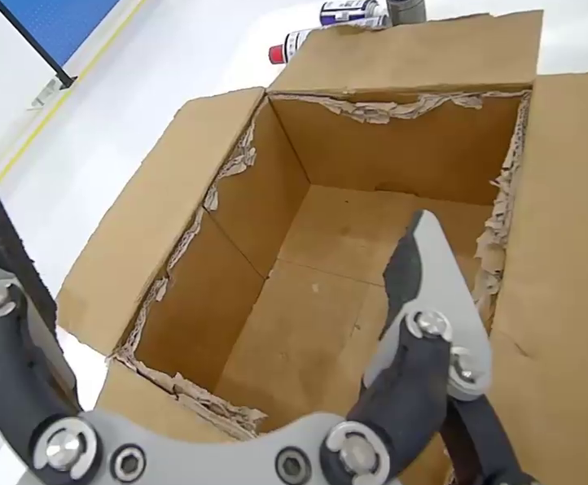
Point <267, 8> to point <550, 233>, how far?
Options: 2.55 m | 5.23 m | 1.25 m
2.55 m

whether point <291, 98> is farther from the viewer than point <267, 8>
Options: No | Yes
No

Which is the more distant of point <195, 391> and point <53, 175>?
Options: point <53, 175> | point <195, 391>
point <53, 175>

